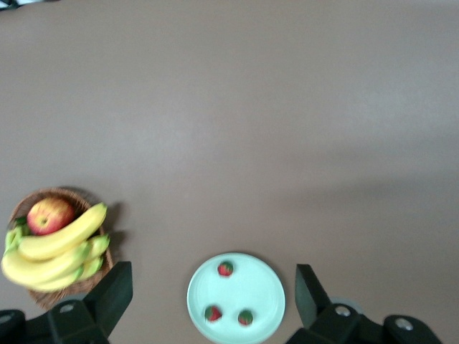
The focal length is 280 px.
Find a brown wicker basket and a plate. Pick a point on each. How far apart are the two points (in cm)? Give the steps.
Brown wicker basket: pixel (45, 300), depth ≈ 59.3 cm
Plate: pixel (252, 288), depth ≈ 57.6 cm
Gap in the image plane ≈ 44.6 cm
Depth gap = 59.3 - 57.6 = 1.7 cm
Distance = √(gap in the image plane² + depth gap²) = √(44.6² + 1.7²) = 44.6 cm
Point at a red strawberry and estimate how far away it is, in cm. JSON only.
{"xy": [212, 313], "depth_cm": 57.4}
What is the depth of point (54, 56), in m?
0.56
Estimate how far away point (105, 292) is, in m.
0.12
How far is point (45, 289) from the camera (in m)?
0.52
